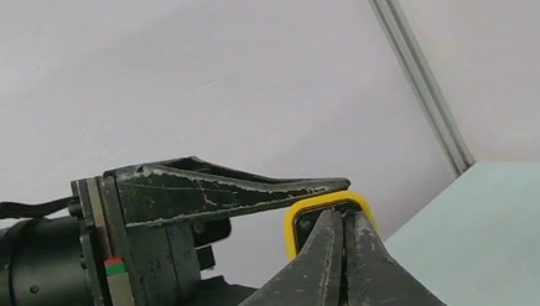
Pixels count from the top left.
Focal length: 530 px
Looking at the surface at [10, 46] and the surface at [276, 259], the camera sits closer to the surface at [10, 46].
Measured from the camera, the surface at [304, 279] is ten centimetres away.
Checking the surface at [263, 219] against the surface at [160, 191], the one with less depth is the surface at [160, 191].
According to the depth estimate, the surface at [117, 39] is seventy-two centimetres from the camera.
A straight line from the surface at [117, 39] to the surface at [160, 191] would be fifty-eight centimetres long.
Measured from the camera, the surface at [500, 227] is sixty-five centimetres away.
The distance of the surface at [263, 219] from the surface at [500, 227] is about thirty-four centimetres.
